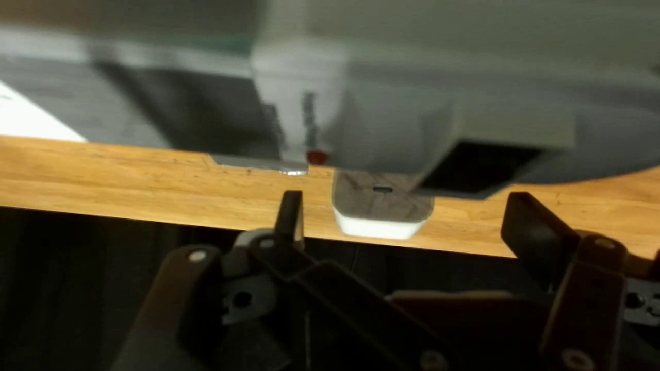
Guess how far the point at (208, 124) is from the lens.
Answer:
7.9 cm
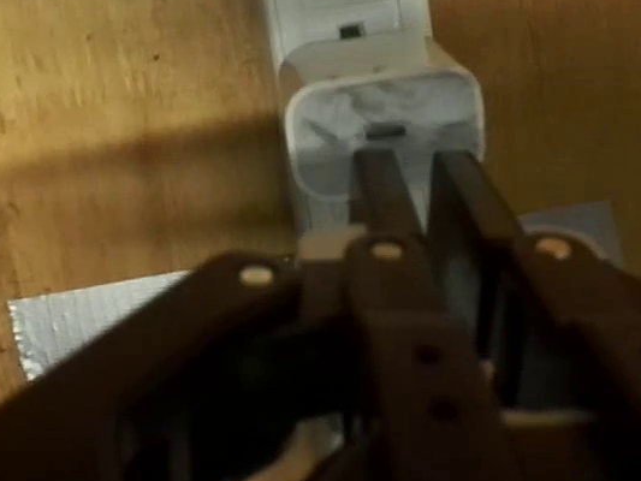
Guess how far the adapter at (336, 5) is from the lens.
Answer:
23.7 cm
